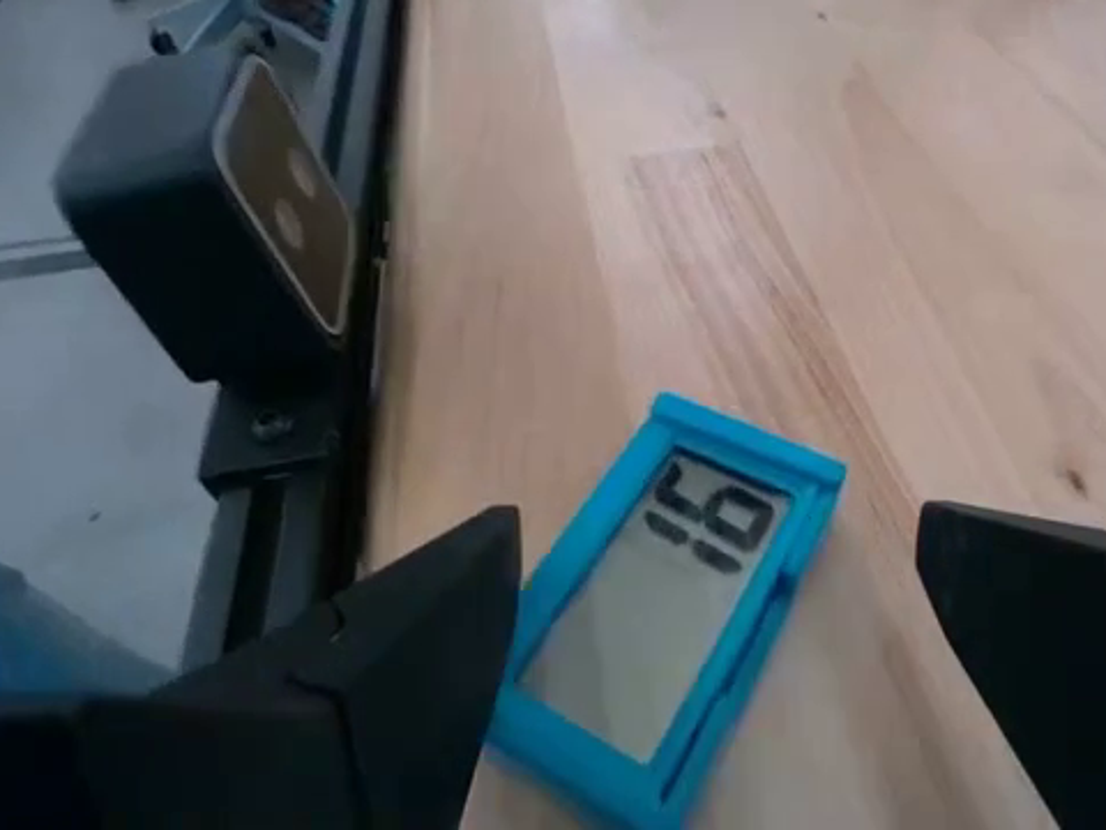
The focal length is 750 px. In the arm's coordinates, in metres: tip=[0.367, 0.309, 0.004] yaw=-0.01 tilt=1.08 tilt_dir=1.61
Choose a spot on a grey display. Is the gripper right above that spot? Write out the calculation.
Grey display: pixel (667, 612)
Spot straight below the gripper: (730, 564)
Gap right in the image ≈ -0.010 m
Gap up in the image ≈ -0.007 m
Image right, in the arm's axes = (cos(yaw), sin(yaw)) = (cos(-0.01), sin(-0.01)) = (1.000, -0.010)
Image up, in the arm's axes = (-sin(yaw), cos(yaw)) = (0.010, 1.000)
Move = gap right * image right + gap up * image up = -0.010 * (1.000, -0.010) + (-0.007) * (0.010, 1.000) = (-0.010, -0.007) m
Goal = tip + move = (0.367, 0.309) + (-0.010, -0.007) = (0.357, 0.302) m
Distance to move = sqrt((-0.010)^2 + (-0.007)^2) = 0.012 m
Lined up (within 0.02 m)? 0.012 < 0.02, so yes
